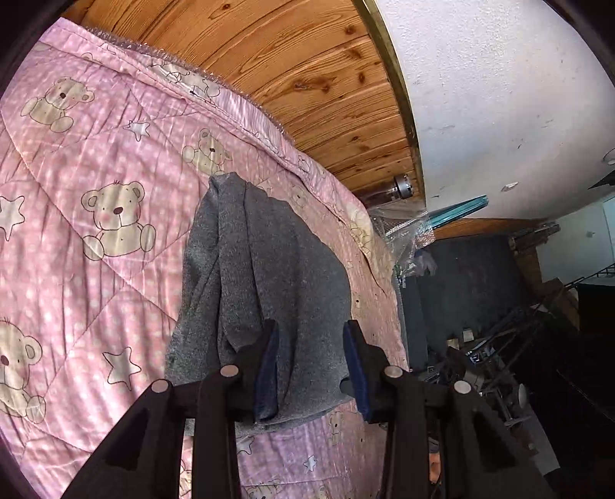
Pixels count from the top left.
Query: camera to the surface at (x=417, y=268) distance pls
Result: Approximately 72.9 inches.
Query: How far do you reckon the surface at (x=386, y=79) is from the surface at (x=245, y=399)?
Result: roughly 15.5 inches
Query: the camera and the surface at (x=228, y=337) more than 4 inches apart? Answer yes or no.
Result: yes
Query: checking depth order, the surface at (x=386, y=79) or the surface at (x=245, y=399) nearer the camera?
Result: The surface at (x=245, y=399), by the look of it.
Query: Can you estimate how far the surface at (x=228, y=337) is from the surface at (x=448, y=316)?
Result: About 95.1 inches.
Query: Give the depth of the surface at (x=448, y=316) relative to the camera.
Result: I'd estimate 79.6 inches.
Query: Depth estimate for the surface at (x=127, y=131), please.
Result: 5.1 inches from the camera.
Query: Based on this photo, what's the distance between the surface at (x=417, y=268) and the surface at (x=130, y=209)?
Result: My estimate is 79.3 inches.
